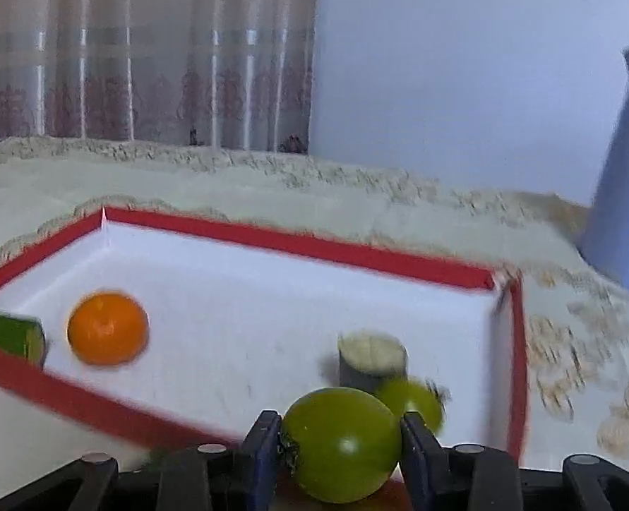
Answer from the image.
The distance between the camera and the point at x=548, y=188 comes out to 107.3 cm.
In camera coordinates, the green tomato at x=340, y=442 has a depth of 12.1 cm.
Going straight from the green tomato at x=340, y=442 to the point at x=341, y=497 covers 1.6 cm.
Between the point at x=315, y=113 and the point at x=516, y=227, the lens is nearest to the point at x=516, y=227.
